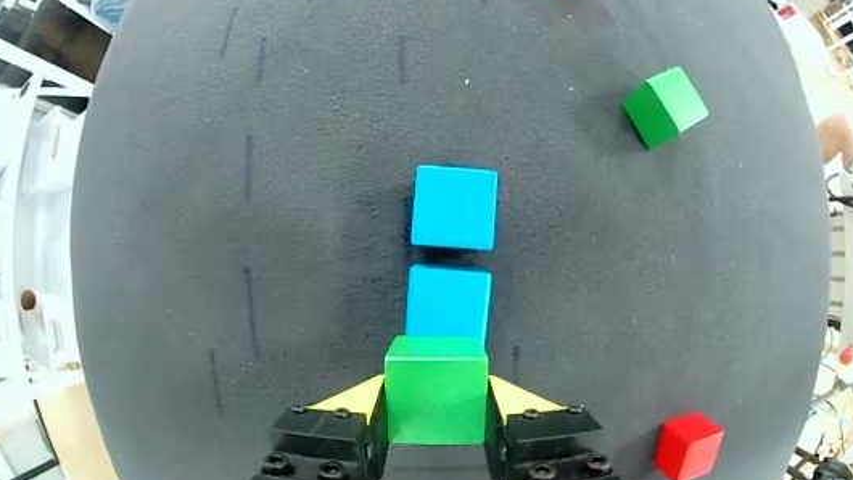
From this photo, how wide is the end blue cube at column 454, row 197 in m? Number only.
=> 0.030
What's the z-distance of the end blue cube at column 454, row 197 from the camera in m? Number only.
=> 0.122
How far does the camera sit from the green cube at column 665, row 107 in m? Number only.
=> 0.120
